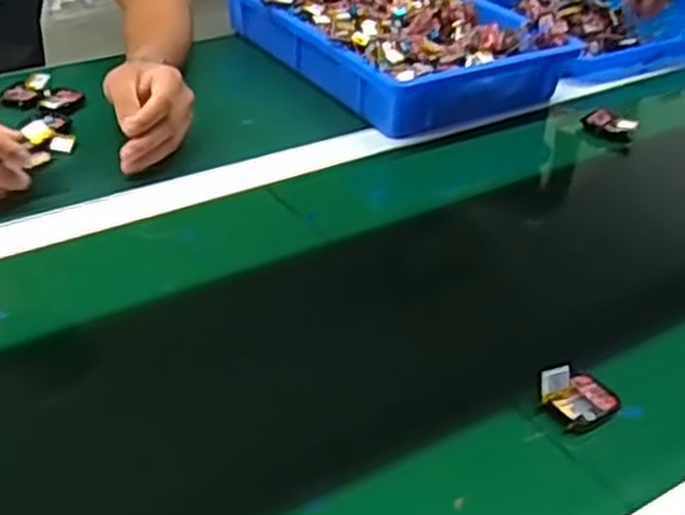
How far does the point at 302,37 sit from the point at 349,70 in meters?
0.090

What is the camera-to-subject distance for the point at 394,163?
798mm

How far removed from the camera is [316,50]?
838mm

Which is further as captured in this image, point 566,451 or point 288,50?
point 288,50

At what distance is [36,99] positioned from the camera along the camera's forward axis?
78.3cm

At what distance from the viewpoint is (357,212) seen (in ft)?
2.557

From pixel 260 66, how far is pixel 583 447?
0.604 metres

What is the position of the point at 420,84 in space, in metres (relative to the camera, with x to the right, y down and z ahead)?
(0.072, -0.162, 0.774)

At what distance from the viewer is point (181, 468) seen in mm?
922

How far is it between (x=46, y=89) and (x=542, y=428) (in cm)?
58.2

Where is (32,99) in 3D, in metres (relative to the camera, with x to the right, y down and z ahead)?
(-0.310, -0.158, 0.782)

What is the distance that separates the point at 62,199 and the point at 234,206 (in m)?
0.147

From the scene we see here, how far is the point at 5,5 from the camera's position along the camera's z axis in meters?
0.906

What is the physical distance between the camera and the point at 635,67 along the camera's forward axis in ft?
3.261

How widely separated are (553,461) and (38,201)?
0.453 m

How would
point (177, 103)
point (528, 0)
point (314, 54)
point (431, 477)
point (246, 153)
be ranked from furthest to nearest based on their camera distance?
point (528, 0) > point (314, 54) > point (246, 153) > point (177, 103) > point (431, 477)

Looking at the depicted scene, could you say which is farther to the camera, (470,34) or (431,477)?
(470,34)

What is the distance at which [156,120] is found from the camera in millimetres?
675

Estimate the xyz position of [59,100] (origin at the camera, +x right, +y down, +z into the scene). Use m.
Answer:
(-0.281, -0.155, 0.780)

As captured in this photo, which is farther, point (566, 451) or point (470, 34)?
point (470, 34)

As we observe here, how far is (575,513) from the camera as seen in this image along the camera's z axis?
0.445 meters

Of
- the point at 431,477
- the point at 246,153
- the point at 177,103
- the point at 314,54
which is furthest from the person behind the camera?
the point at 314,54

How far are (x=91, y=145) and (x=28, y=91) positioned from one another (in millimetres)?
125
